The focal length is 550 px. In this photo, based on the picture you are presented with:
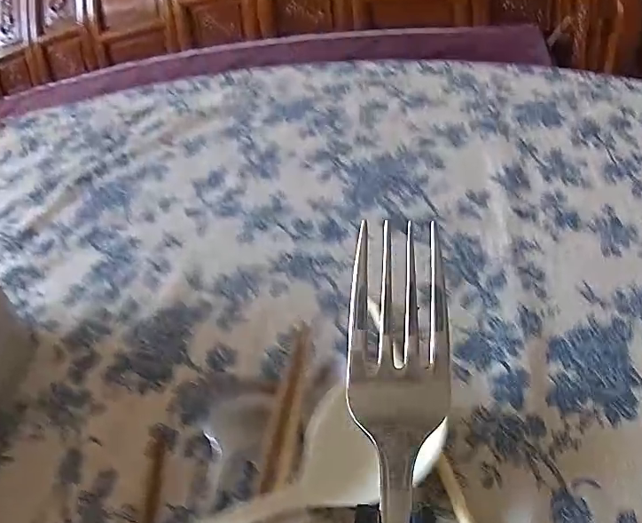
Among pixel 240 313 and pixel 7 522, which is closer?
pixel 7 522

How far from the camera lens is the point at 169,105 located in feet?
1.991

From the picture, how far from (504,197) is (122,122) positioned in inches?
17.37

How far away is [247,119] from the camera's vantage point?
0.526 metres

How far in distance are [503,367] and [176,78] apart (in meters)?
1.034

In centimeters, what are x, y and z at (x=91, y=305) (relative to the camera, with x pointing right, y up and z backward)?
(-14.9, -2.2, -33.3)

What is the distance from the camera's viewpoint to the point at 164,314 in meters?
0.313

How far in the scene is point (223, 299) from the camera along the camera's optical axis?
1.027 feet

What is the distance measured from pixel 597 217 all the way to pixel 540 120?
158 mm

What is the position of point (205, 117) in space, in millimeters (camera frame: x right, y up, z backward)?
(-121, 152, -548)

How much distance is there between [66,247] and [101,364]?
15.0 cm

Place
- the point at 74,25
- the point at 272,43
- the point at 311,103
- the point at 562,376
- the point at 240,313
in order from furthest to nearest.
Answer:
1. the point at 74,25
2. the point at 272,43
3. the point at 311,103
4. the point at 240,313
5. the point at 562,376

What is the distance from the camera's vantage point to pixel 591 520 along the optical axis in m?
0.177

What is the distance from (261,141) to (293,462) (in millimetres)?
322

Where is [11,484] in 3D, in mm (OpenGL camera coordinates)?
(-165, -102, -233)

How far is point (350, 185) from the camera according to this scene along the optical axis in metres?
0.393

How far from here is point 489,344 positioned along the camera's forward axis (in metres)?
0.257

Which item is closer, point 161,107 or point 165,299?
point 165,299

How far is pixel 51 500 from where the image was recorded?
22.3 centimetres

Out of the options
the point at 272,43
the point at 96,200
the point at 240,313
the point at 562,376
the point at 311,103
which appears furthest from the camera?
the point at 272,43

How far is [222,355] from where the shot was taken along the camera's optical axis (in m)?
0.278

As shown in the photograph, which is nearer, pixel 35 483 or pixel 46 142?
pixel 35 483

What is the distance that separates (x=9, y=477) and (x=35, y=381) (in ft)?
0.212
